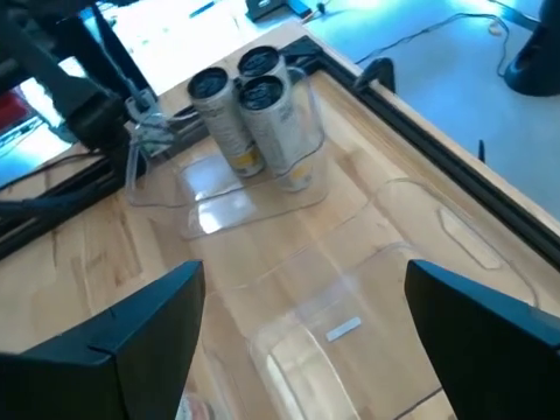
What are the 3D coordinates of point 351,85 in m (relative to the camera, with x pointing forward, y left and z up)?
(0.596, -0.113, 0.196)

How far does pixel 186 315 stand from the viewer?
87 millimetres

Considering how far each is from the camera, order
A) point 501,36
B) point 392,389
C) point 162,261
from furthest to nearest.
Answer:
point 501,36 → point 162,261 → point 392,389

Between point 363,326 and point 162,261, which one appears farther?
point 162,261

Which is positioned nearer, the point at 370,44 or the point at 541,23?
the point at 541,23

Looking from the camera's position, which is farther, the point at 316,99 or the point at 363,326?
the point at 316,99

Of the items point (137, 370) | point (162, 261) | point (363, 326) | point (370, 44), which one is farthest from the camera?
point (370, 44)

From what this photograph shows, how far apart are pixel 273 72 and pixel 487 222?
0.969ft

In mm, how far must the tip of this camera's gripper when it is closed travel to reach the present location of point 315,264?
358

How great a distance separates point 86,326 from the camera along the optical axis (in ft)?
0.22

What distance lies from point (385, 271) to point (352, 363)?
10.9 centimetres

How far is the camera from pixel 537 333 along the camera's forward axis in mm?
64

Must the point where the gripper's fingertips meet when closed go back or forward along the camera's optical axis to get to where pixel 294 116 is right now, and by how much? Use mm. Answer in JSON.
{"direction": "forward", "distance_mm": 311}

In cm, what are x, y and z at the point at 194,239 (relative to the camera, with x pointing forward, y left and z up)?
(53.2, 12.1, -4.2)

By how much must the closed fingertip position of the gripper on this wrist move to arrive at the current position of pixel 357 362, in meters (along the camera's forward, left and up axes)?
(0.281, -0.071, -0.139)

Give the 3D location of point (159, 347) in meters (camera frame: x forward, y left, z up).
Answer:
(0.073, 0.024, -0.027)

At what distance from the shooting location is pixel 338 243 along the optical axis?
470 millimetres

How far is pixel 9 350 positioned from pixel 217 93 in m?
0.46

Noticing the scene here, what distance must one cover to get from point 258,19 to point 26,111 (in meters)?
1.49

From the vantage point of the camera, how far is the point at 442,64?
1795 mm

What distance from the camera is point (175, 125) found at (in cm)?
67.0

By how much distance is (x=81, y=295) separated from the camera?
53.3 cm

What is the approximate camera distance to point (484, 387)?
0.07 meters

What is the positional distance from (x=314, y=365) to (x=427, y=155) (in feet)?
0.99

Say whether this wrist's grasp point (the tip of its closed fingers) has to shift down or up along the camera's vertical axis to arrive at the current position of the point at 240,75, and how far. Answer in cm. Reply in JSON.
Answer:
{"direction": "up", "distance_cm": 17.7}

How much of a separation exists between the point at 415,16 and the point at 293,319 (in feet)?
6.95

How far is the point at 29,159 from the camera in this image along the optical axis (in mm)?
1963
